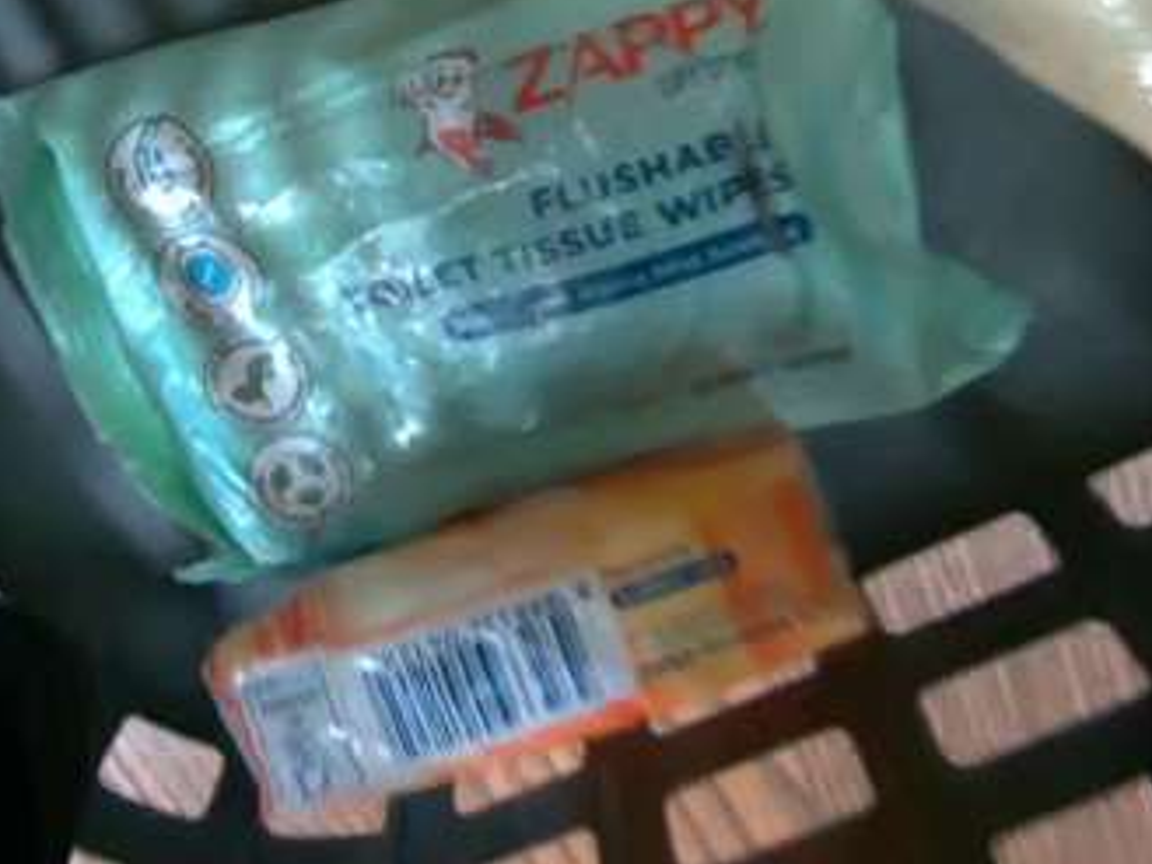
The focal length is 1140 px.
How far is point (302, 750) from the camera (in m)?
0.132
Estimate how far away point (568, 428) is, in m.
0.156
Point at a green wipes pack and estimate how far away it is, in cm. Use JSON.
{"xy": [460, 236], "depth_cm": 14.6}
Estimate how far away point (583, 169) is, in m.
0.143
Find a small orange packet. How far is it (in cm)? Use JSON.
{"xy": [600, 610], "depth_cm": 12.9}
